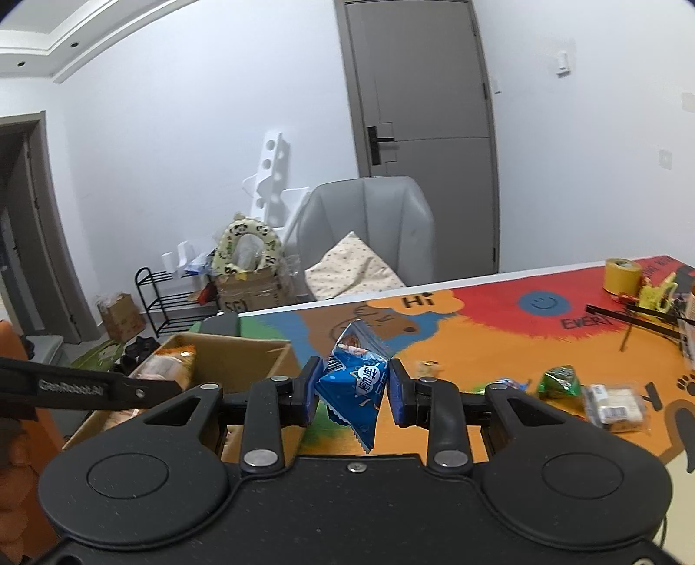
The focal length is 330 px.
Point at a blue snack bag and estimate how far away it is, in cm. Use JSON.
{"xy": [351, 385], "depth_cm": 11.9}
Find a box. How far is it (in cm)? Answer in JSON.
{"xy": [230, 361], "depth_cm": 32.2}
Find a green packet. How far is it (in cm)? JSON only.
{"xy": [558, 381], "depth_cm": 27.9}
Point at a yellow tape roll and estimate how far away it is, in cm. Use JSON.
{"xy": [621, 277], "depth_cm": 43.7}
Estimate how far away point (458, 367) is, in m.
0.380
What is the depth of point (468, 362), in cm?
38.4
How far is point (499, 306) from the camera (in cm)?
49.7
